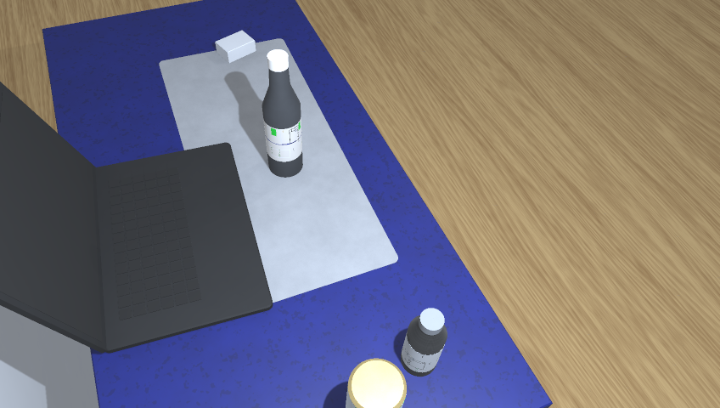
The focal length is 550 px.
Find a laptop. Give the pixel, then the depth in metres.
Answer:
(121,238), 0.840 metres

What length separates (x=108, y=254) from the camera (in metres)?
0.822

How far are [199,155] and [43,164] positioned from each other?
0.248 meters

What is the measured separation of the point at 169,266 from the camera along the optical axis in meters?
0.815

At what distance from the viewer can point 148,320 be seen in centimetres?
76.1

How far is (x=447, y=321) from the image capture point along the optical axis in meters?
0.798

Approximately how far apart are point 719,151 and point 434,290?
6.328ft

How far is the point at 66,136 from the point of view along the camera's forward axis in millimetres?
983

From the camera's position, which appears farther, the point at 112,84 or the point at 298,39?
the point at 298,39

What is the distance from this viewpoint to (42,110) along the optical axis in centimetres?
213.0

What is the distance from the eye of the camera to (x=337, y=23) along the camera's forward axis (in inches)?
102.10

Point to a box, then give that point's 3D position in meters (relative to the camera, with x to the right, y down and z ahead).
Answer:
[235,46], at (-0.254, -0.322, 1.125)

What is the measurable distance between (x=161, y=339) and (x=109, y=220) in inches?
8.84

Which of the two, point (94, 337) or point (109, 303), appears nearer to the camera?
point (94, 337)

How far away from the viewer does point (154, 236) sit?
84.5 cm

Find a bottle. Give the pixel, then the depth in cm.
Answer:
[282,119], 84.5 cm

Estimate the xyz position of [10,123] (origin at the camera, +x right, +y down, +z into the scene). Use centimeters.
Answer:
(-47.0, -10.8, 73.9)

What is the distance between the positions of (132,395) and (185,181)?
1.158 feet

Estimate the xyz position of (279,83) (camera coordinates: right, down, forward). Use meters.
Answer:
(-0.118, -0.177, 0.809)

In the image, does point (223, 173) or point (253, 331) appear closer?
point (253, 331)
